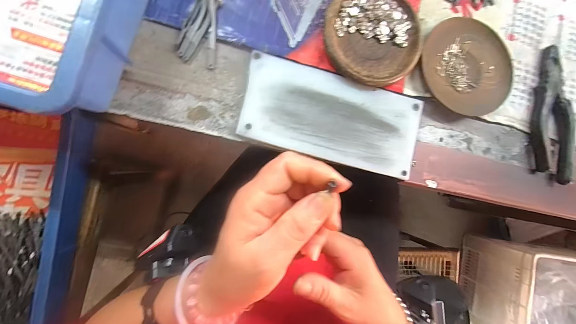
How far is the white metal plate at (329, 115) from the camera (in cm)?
26.9
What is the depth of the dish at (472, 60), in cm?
29.2
